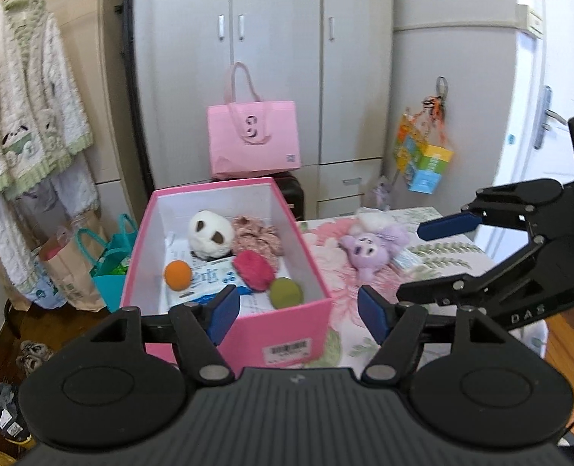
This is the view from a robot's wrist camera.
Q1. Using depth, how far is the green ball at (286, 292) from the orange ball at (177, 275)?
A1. Roughly 14.8 cm in a straight line.

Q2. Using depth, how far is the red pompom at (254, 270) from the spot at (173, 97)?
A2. Roughly 82.2 cm in a straight line.

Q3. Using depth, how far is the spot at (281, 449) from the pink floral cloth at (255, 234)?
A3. Roughly 41.3 cm in a straight line.

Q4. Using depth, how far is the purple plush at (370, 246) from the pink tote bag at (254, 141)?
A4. Roughly 66.3 cm in a straight line.

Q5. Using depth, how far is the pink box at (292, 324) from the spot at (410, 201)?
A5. Roughly 107.8 cm in a straight line.

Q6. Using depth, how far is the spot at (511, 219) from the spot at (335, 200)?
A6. Roughly 120.1 cm in a straight line.

